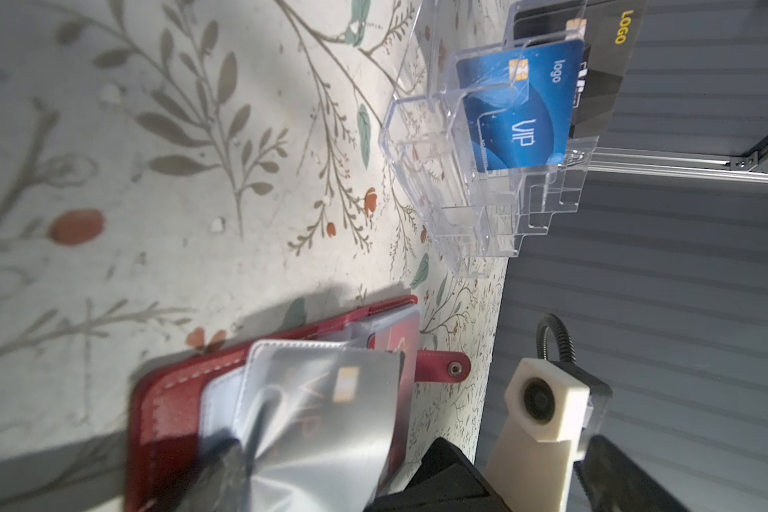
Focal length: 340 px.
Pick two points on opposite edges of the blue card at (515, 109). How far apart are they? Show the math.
Actual span ≈ 5.3 cm
Opposite edges: (466, 117), (573, 100)
Apparent span = sqrt((573 - 466)^2 + (117 - 100)^2) = 108 px
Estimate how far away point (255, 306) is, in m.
0.101
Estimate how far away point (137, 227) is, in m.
0.069
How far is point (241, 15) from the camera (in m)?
0.083
